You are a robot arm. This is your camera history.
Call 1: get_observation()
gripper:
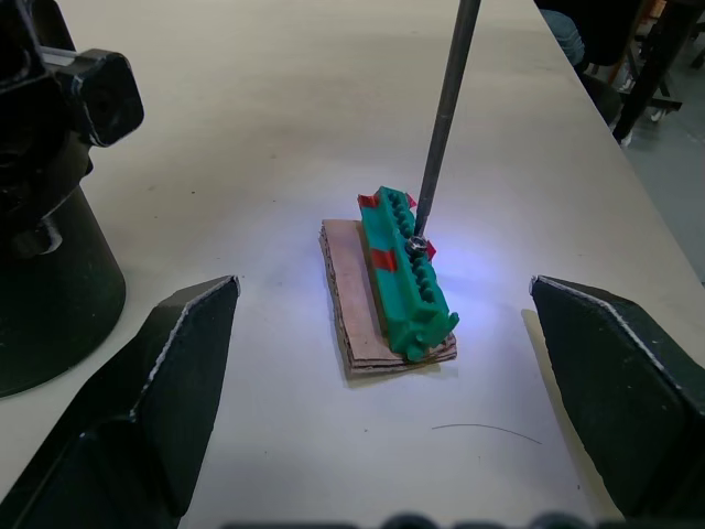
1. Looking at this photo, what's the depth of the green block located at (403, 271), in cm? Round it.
Depth: 10 cm.
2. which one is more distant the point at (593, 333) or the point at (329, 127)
The point at (329, 127) is more distant.
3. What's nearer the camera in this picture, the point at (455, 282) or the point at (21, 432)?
The point at (21, 432), by the look of it.
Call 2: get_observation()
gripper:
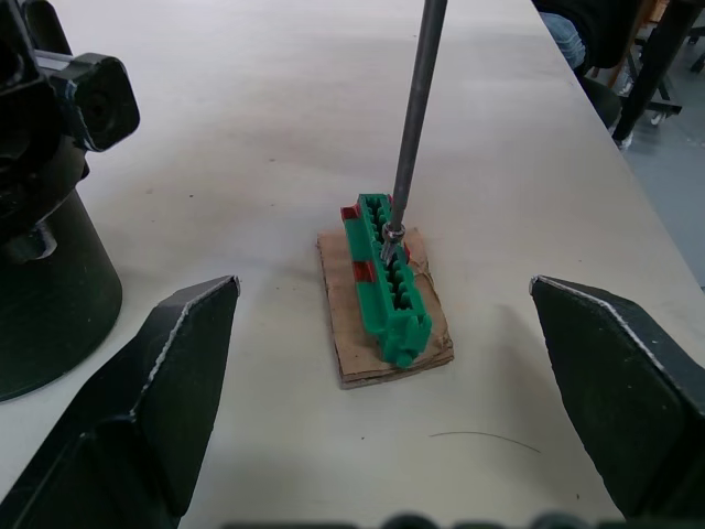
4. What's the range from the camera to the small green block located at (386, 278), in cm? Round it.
About 10 cm.
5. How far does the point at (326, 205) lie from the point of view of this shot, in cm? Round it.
Approximately 14 cm.
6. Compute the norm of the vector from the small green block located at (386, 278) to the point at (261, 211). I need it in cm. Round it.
Estimated: 6 cm.
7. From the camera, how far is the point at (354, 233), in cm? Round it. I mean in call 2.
Its depth is about 11 cm.
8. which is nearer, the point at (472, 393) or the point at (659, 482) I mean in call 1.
That would be the point at (659, 482).
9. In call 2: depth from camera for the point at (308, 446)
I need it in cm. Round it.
I'd say 9 cm.
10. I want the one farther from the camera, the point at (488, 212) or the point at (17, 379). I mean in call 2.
The point at (488, 212) lies farther out.
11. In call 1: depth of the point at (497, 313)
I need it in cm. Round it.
Depth: 11 cm.
